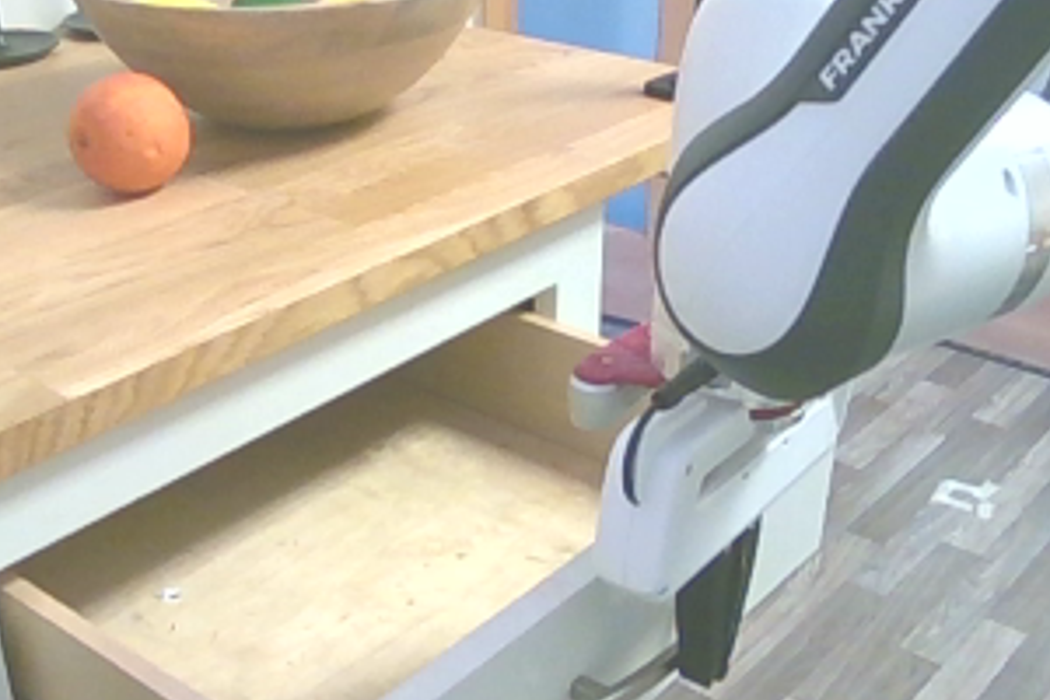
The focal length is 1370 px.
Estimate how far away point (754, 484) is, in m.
0.648
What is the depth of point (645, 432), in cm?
57.6
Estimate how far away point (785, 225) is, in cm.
44.9
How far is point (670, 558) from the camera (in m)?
0.595
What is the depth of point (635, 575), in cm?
59.0
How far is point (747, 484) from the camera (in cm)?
64.2
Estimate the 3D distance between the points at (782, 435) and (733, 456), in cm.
4.8
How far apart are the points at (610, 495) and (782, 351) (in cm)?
14.3
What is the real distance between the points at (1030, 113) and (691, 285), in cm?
15.1
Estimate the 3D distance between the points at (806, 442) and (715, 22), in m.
0.228
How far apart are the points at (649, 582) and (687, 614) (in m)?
0.109
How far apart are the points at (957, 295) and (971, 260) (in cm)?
1.3
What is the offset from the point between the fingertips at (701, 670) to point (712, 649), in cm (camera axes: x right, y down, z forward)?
0.1, -1.5, -2.3
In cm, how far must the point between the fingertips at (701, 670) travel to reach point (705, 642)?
2.9
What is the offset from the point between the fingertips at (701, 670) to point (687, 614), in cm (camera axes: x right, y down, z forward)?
-1.2, -3.3, -2.4
